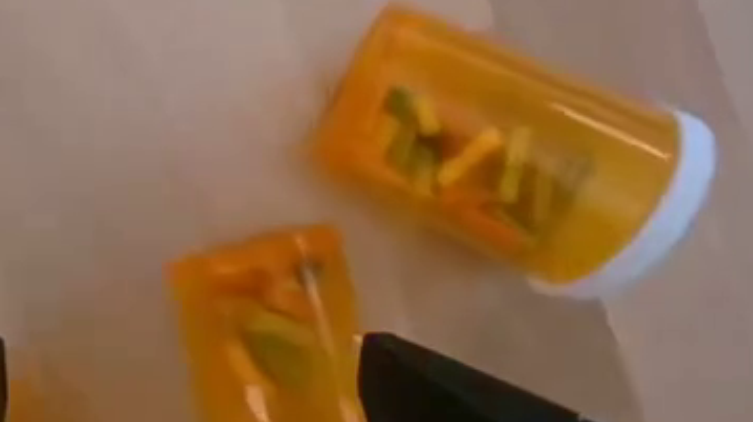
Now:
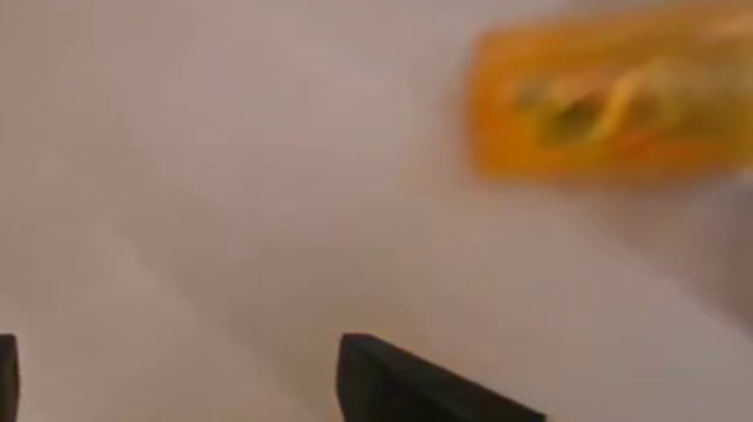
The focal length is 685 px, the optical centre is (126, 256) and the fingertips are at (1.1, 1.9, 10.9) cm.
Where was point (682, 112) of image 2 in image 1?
[518, 189]
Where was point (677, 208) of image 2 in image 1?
[461, 282]
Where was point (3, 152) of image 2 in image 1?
out of view
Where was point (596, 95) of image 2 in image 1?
[457, 138]
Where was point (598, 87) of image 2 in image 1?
[464, 130]
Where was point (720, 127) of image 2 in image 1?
[540, 222]
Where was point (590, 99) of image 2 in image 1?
[450, 139]
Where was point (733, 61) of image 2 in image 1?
[582, 165]
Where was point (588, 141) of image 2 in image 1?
[427, 179]
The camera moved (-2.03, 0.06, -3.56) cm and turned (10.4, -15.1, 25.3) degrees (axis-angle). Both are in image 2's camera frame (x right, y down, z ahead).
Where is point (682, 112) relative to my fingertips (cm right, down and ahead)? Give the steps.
Match in image 1: (518, 189)
Lens distortion: too large to triangulate
Depth ~ 17.0 cm
Right of the camera ~ 14.0 cm
Down from the camera ~ -3.6 cm
From the fingertips = (right, down, depth) - fingertips = (14.0, -3.6, 17.0) - (1.1, 1.9, 10.9) = (12.9, -5.5, 6.1) cm
Would closing now pinch that exact spot? no
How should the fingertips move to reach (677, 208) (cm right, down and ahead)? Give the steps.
Match in image 1: (461, 282)
Lens distortion: too large to triangulate
Depth ~ 17.9 cm
Right of the camera ~ 14.6 cm
Down from the camera ~ -1.3 cm
From the fingertips = (right, down, depth) - fingertips = (14.6, -1.3, 17.9) - (1.1, 1.9, 10.9) = (13.5, -3.2, 7.0) cm
Would closing now pinch that exact spot? no
